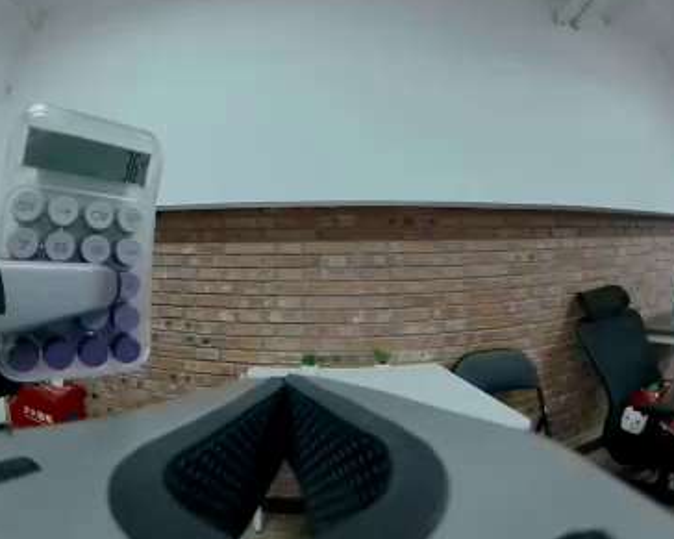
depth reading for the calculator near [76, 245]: 9.6 cm
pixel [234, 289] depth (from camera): 111.8 cm
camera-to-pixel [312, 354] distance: 114.2 cm
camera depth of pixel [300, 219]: 115.7 cm
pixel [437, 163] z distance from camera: 108.4 cm
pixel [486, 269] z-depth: 123.4 cm
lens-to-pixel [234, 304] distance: 111.6 cm
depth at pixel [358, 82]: 105.8 cm
